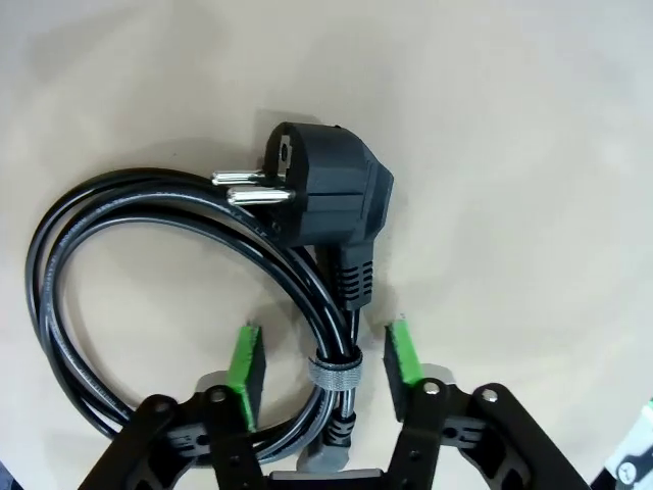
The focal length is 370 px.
Prompt: The plug at 327,189 and point 169,27: distance?
a) 4 cm
b) 2 cm
c) 8 cm
Response: c) 8 cm

Prompt: Point 401,168 and point 291,64: distance?
a) 5 cm
b) 1 cm
c) 3 cm
Response: a) 5 cm

Prompt: Point 109,109 and point 88,259: distance?
a) 6 cm
b) 3 cm
Response: a) 6 cm

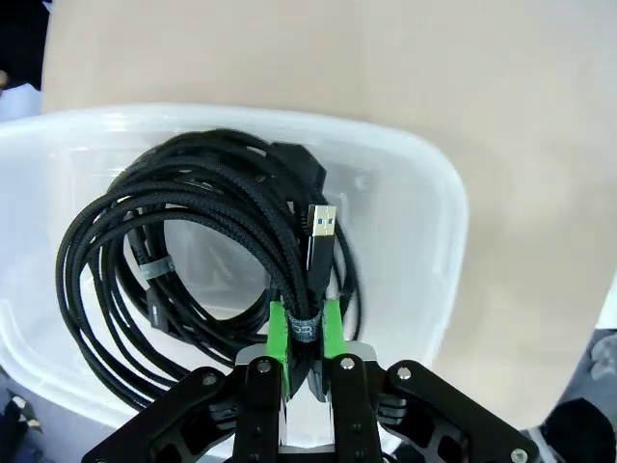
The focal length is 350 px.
Prompt: Point 475,205 and the USB plug at 322,227: distance?
a) 7 cm
b) 11 cm
c) 18 cm
Response: c) 18 cm

Prompt: Point 531,354 and point 487,418: distance?
a) 15 cm
b) 30 cm
Response: b) 30 cm

Prompt: Point 522,23 and point 586,373: distance?
a) 387 cm
b) 176 cm
Response: b) 176 cm

